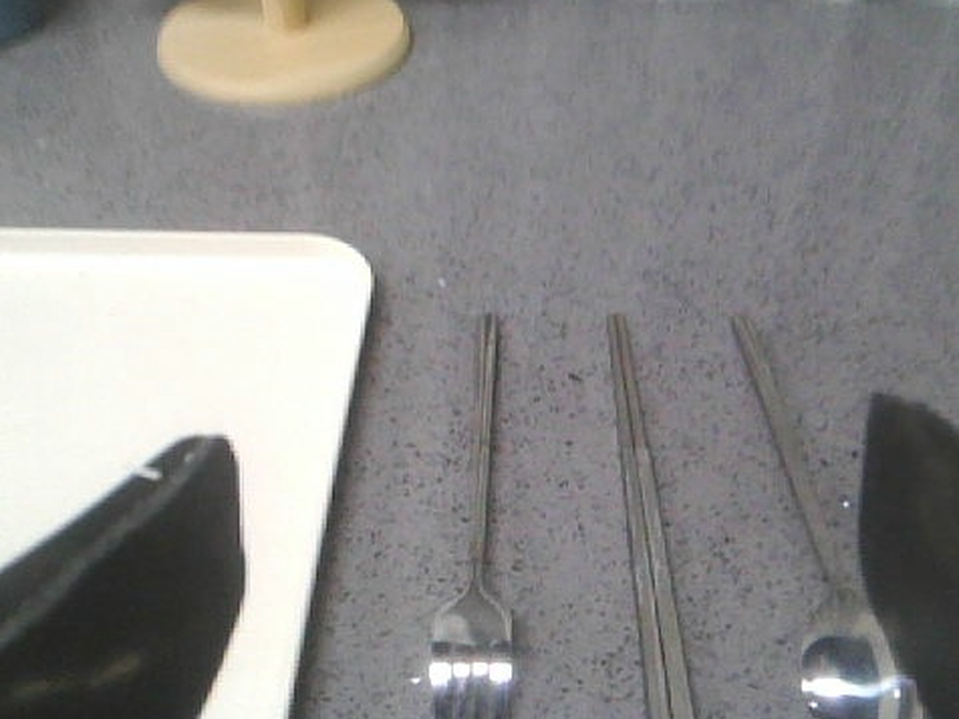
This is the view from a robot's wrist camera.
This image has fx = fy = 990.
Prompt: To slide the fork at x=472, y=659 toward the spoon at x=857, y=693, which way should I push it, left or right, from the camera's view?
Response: right

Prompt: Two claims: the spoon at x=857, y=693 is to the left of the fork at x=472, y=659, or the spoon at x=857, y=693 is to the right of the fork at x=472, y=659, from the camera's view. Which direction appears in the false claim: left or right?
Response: left

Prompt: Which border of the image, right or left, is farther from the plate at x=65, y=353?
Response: right

